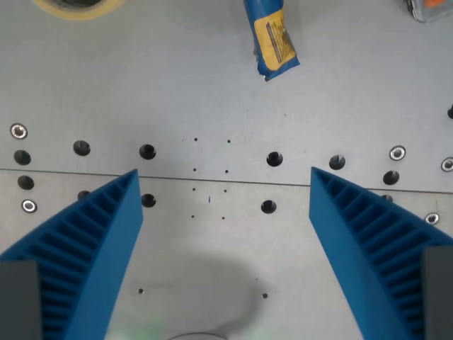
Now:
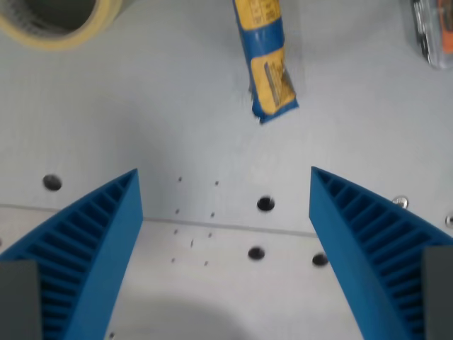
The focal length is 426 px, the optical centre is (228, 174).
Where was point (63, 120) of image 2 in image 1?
[89, 89]
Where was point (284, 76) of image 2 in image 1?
[285, 36]
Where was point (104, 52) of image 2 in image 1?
[123, 24]
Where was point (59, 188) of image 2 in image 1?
[87, 153]
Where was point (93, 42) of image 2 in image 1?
[113, 16]
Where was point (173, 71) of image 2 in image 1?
[185, 38]
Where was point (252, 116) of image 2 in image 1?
[257, 75]
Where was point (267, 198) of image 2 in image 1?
[276, 154]
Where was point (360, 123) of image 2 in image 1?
[357, 77]
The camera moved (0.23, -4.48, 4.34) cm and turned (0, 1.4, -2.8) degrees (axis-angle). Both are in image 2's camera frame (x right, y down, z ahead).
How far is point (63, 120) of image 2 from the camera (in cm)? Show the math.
Same point in image 1: (89, 89)
Lens distortion: small
Without the rotation = (89, 89) rotated by (0, -1.4, 2.8) degrees = (82, 81)
Disparity in y = 81 − 120 = -39 px
Pixels from centre = 81 − 174 = -93 px
Depth = (focal length × move down − pixels from centre × move ahead) ÷ disparity = (426 × (-4.48) − (-93) × 4.34) ÷ (-39) = (-1908.48 − (-403.62)) ÷ (-39) = -1504.86 ÷ (-39) = 38.6 cm
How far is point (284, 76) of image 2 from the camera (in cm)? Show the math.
Same point in image 1: (285, 36)
Lens distortion: small
Without the rotation = (285, 36) rotated by (0, -1.4, 2.8) degrees = (281, 39)
Disparity in y = 39 − 76 = -37 px
Pixels from centre = 39 − 174 = -135 px
Depth = (focal length × move down − pixels from centre × move ahead) ÷ disparity = (426 × (-4.48) − (-135) × 4.34) ÷ (-37) = (-1908.48 − (-585.9)) ÷ (-37) = -1322.58 ÷ (-37) = 35.7 cm
